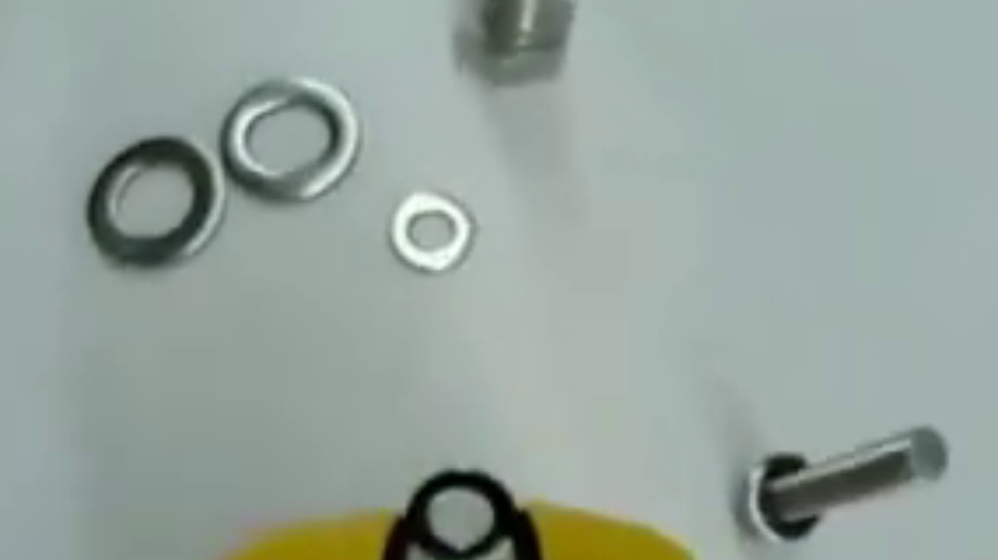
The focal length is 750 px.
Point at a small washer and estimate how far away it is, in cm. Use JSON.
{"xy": [309, 180], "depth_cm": 18.0}
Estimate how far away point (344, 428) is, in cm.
15.1
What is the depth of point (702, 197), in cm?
17.9
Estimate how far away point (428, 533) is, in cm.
13.0
